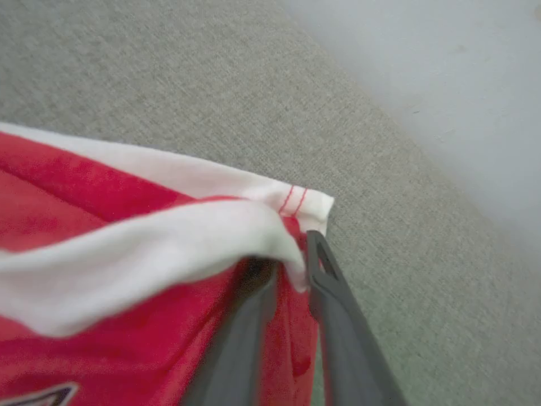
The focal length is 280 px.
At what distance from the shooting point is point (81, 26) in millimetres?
117

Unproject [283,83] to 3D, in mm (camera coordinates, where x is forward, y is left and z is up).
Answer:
(123, -6, 51)

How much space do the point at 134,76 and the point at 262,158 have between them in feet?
0.184

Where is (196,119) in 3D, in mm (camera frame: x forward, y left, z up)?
(105, 26, 30)

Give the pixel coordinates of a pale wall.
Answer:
[497,84]

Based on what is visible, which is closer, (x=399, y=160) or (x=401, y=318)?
(x=401, y=318)

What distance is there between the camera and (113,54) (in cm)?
11.3

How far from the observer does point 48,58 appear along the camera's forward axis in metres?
0.106

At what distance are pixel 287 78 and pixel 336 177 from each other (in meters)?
0.052

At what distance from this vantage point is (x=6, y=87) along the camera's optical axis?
0.322 ft

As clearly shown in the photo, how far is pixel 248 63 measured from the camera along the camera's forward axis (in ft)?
0.407

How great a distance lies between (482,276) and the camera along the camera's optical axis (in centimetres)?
9.5

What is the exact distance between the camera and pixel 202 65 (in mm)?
118

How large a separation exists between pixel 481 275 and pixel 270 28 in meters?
0.143

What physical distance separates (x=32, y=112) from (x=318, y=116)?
99mm

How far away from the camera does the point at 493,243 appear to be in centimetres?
10.2
